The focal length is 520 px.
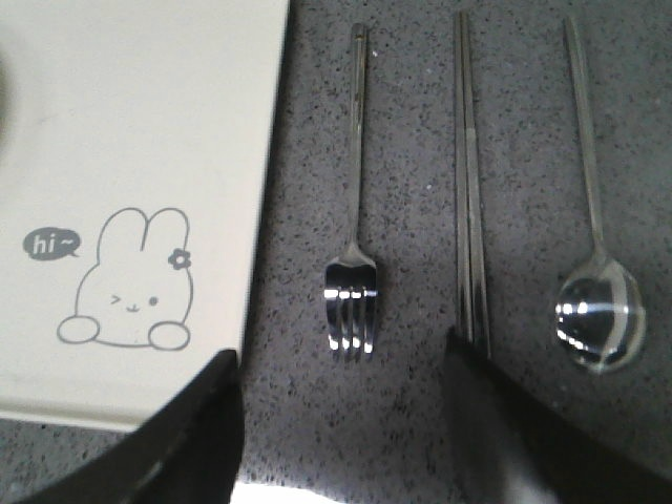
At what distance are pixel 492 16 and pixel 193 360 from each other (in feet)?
0.792

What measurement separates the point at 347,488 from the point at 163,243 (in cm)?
14.6

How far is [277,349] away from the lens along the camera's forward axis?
0.243m

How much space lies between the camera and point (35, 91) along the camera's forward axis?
0.306 metres

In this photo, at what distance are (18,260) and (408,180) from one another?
0.207 metres

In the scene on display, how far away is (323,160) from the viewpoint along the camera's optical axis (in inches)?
10.70

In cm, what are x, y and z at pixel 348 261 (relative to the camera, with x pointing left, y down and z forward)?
(-0.7, 1.0, 23.9)

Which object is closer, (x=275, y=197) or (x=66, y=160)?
(x=275, y=197)

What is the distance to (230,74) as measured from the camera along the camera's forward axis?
0.294 metres

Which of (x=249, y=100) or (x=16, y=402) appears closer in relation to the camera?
(x=16, y=402)

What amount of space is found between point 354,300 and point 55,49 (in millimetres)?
241

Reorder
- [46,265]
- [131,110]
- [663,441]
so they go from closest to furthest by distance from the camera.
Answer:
[663,441] → [46,265] → [131,110]

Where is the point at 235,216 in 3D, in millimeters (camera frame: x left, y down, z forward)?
(50, -12, 265)

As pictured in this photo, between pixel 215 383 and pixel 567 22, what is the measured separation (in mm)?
277

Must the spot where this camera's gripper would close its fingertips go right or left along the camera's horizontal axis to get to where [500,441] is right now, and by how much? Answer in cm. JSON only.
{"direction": "right", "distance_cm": 2.3}

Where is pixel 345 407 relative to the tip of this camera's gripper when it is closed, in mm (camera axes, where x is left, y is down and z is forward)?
(-3, 43, 115)

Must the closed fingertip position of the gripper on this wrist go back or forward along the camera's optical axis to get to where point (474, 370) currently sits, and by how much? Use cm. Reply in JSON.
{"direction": "back", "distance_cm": 2.0}

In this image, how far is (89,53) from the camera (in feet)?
1.018

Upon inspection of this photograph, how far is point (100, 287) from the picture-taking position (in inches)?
10.30

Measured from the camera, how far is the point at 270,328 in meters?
0.246

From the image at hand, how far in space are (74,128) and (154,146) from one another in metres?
0.051

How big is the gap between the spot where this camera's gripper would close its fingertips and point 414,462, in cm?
12.6

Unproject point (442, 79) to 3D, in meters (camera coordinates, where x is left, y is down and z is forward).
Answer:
(-0.059, -0.086, 0.280)

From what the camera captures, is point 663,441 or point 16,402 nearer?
point 663,441

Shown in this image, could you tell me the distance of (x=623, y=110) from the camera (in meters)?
0.261

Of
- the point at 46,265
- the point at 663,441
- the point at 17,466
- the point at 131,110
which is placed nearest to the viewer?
the point at 663,441

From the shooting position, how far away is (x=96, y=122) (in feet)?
0.965
